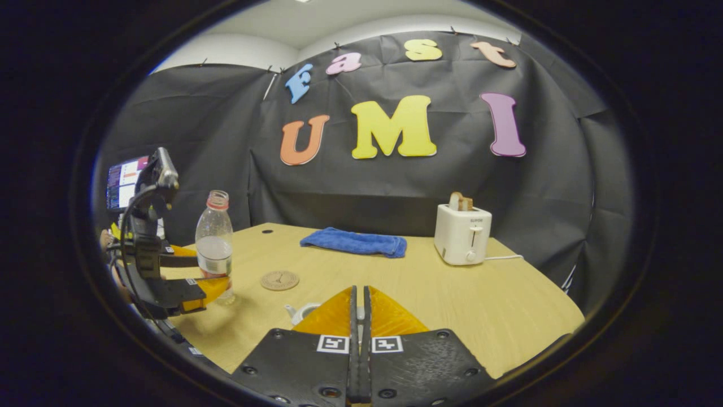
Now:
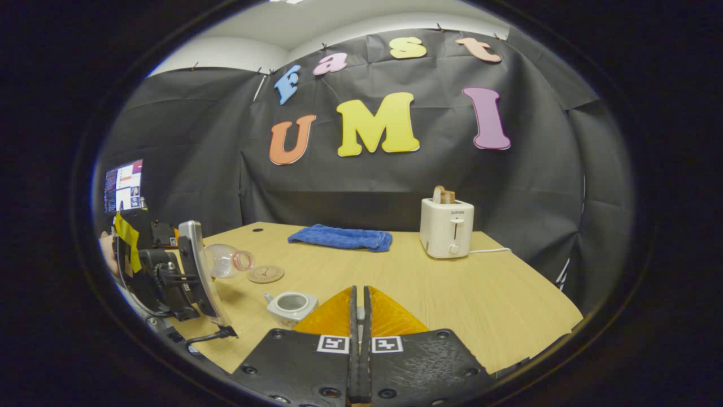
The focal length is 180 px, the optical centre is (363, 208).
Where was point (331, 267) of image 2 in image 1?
[347, 273]
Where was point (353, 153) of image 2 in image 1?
[368, 156]
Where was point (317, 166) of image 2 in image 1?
[330, 168]
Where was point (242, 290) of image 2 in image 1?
[255, 297]
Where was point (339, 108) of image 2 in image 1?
[353, 109]
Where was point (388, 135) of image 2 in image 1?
[405, 139]
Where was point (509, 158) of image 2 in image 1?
[523, 165]
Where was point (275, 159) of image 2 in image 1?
[287, 159]
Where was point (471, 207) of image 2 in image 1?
[489, 215]
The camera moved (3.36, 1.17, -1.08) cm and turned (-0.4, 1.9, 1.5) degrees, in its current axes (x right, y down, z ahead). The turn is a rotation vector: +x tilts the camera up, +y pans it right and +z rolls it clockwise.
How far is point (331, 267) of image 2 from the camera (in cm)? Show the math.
Same point in image 1: (347, 273)
Lens distortion: too large to triangulate
Estimated depth ≈ 42.6 cm
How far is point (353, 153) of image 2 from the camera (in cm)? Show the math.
Same point in image 1: (368, 156)
Lens distortion: too large to triangulate
Estimated depth ≈ 74.8 cm
